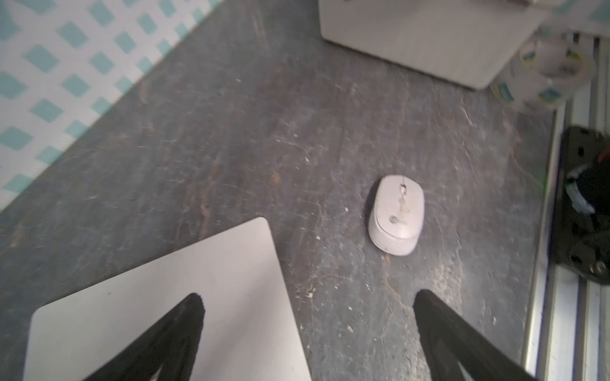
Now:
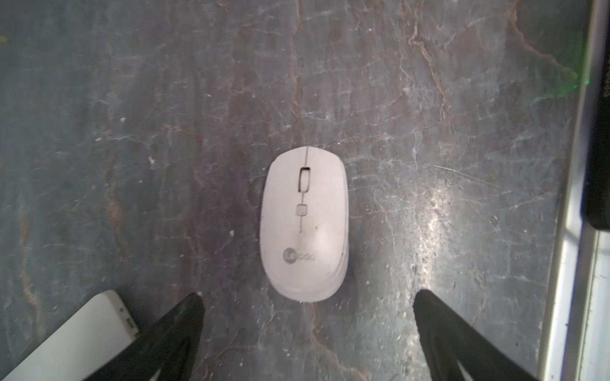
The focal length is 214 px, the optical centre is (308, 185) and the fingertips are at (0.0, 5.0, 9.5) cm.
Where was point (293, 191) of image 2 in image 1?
[397, 191]
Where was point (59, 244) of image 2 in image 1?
[235, 186]
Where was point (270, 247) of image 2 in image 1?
[381, 214]
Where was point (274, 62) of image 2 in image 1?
[387, 135]
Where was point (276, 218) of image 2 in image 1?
[386, 201]
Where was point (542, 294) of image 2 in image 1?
[526, 291]
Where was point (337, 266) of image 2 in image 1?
[416, 234]
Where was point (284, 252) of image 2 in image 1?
[390, 217]
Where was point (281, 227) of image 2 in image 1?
[389, 206]
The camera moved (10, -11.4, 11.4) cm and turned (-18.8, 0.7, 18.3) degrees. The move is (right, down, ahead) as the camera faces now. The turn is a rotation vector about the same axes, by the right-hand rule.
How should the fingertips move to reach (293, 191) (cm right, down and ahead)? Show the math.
Same point in image 1: (397, 191)
Lens distortion: small
Corrected for the turn = (397, 191) rotated by (18.8, -0.7, -18.3) degrees = (386, 90)
Shift in y = 90 - 191 = -101 px
Pixels from centre = 90 - 185 = -95 px
Depth = (focal length × move down - pixels from centre × move ahead) / shift = (214 × (-11.4) - (-95) × 11.4) / (-101) = (-2439.6 - (-1083)) / (-101) = -1356.6 / (-101) = 13.4 cm
Right of the camera = (x - centre x) × depth / focal length = (293 - 308) × 13.4 / 214 = -0.9 cm
Down from the camera = (y - centre y) × depth / focal length = (191 - 185) × 13.4 / 214 = 0.4 cm
From the fingertips = (right, down, depth) - fingertips = (-0.9, 0.4, 13.4) - (0.0, 5.0, 9.5) = (-0.9, -4.6, 3.9) cm
Between the fingers? no
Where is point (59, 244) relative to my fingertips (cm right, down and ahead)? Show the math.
Same point in image 1: (235, 186)
Lens distortion: small
Corrected for the turn = (235, 186) rotated by (18.8, -0.7, -18.3) degrees = (222, 139)
Shift in x = 222 - 59 = 163 px
Pixels from centre = 222 - 308 = -86 px
Depth = (focal length × move right - pixels from centre × move ahead) / shift = (214 × 10 - (-86) × 11.4) / 163 = (2140 - (-980.4)) / 163 = 3120.4 / 163 = 19.1 cm
Right of the camera ≈ -22.3 cm
Down from the camera ≈ 5.0 cm
From the fingertips = (right, down, depth) - fingertips = (-22.3, 5.0, 19.1) - (0.0, 5.0, 9.5) = (-22.3, 0.0, 9.6) cm
Between the fingers? no
